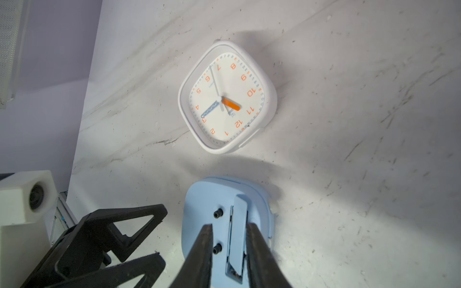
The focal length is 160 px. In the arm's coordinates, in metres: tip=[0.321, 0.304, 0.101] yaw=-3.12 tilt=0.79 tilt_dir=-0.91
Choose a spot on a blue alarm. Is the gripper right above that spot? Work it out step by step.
Blue alarm: pixel (200, 197)
Where the gripper would land: (257, 213)
Gap right in the picture ≈ -0.061 m
Gap up in the picture ≈ 0.006 m
Picture right, in the arm's axes = (cos(yaw), sin(yaw)) = (cos(-3.12), sin(-3.12)) = (-1.000, -0.022)
Picture up, in the arm's axes = (-sin(yaw), cos(yaw)) = (0.022, -1.000)
Move = gap right * picture right + gap up * picture up = -0.061 * (-1.000, -0.022) + 0.006 * (0.022, -1.000) = (0.061, -0.005) m
New position = tip + move = (0.321, 0.304) + (0.061, -0.005) = (0.382, 0.299) m
Distance to move = sqrt(0.061^2 + (-0.005)^2) = 0.061 m
Lined up (within 0.02 m)? 0.061 >= 0.02, so no
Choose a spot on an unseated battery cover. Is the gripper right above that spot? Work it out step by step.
Unseated battery cover: pixel (240, 212)
Where the gripper would land: (257, 213)
Gap right in the picture ≈ -0.015 m
Gap up in the picture ≈ -0.001 m
Picture right, in the arm's axes = (cos(yaw), sin(yaw)) = (cos(-3.12), sin(-3.12)) = (-1.000, -0.022)
Picture up, in the arm's axes = (-sin(yaw), cos(yaw)) = (0.022, -1.000)
Move = gap right * picture right + gap up * picture up = -0.015 * (-1.000, -0.022) + (-0.001) * (0.022, -1.000) = (0.015, 0.001) m
New position = tip + move = (0.321, 0.304) + (0.015, 0.001) = (0.336, 0.305) m
Distance to move = sqrt(0.015^2 + 0.001^2) = 0.015 m
Lined up (within 0.02 m)? 0.015 < 0.02, so yes
